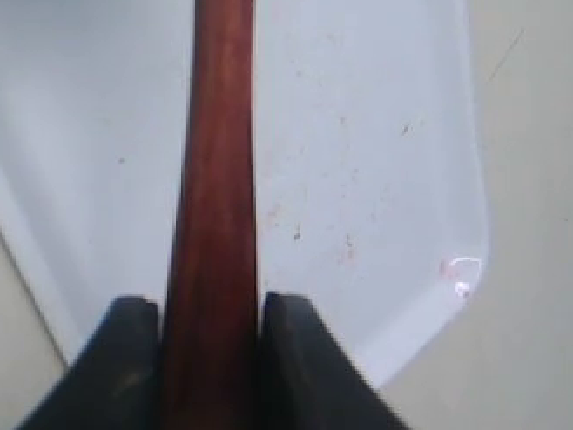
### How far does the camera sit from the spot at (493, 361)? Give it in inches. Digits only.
18.7

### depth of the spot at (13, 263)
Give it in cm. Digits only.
24.2

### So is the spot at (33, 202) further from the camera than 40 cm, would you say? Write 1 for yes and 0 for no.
0

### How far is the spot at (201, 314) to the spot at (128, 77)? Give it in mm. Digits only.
148

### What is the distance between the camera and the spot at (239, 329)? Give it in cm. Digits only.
11.1

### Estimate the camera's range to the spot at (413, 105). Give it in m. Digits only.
0.341

